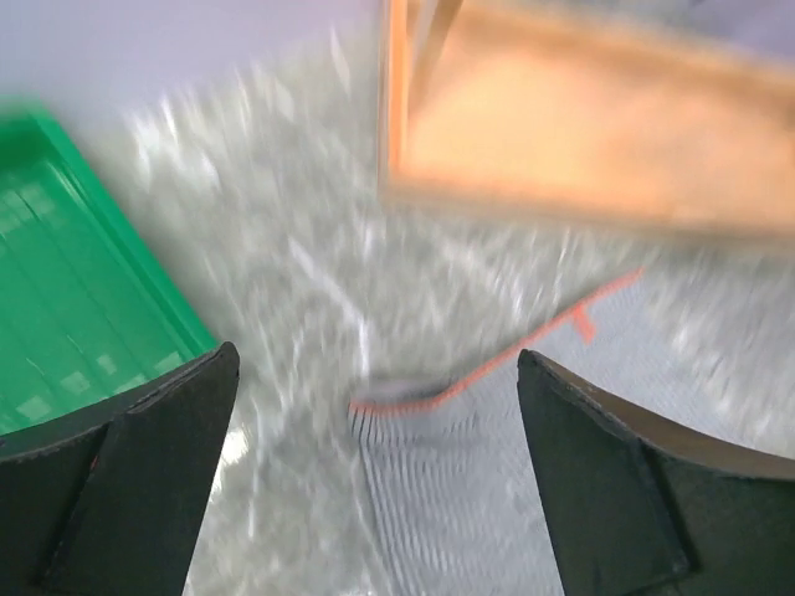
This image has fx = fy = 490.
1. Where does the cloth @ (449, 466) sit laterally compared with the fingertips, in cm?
right 4.8
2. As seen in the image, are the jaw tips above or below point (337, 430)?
above
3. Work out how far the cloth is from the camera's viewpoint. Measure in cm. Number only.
39.1
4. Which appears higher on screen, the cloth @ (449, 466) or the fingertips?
the fingertips
